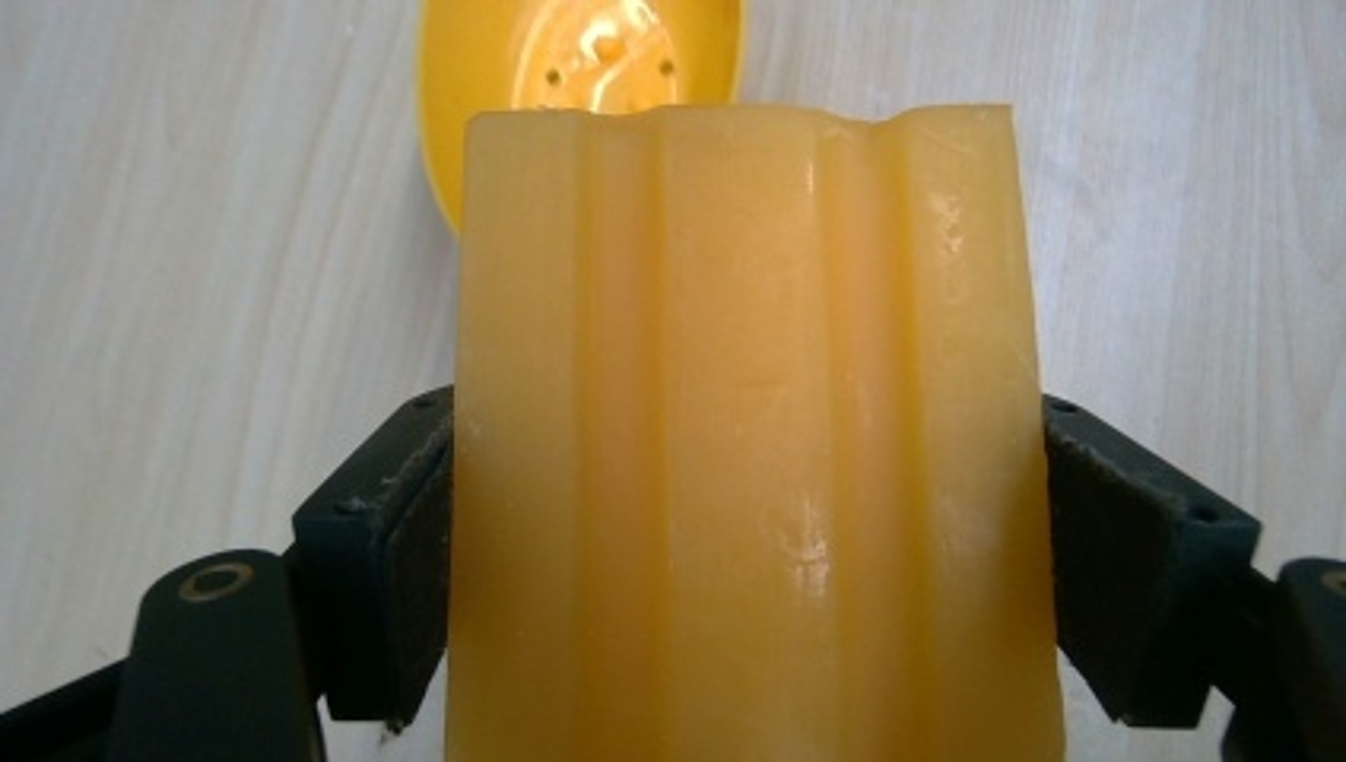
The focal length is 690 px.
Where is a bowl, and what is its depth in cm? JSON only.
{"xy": [579, 61], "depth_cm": 19.9}
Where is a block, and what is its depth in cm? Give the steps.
Location: (747, 442)
Opposite edges: (455, 433), (1042, 433)
Size in pixels = 1042 − 455 = 587 px
True size ≈ 6.6 cm
Distance from the camera = focal length × true size / size in pixels = 690 × 6.6 / 587 = 7.8 cm
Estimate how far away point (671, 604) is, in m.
0.07
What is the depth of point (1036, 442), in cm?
7.7
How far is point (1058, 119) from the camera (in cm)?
20.1
